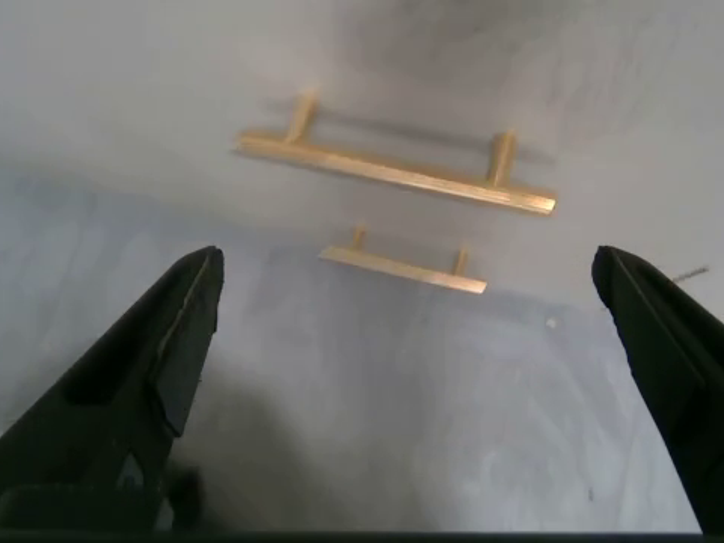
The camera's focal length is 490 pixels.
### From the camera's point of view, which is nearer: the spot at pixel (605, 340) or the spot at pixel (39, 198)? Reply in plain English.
The spot at pixel (605, 340) is closer.

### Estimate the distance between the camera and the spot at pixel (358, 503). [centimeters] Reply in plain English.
Somewhere near 58.7 cm.

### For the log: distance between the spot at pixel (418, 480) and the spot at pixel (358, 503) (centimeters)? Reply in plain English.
Roughly 7.7 cm in a straight line.

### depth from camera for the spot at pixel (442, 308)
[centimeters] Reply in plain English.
Somewhere near 61.3 cm.

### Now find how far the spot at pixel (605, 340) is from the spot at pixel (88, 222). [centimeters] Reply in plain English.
Approximately 67.9 cm.

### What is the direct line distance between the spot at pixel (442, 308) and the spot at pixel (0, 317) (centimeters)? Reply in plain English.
58.6 cm or so.

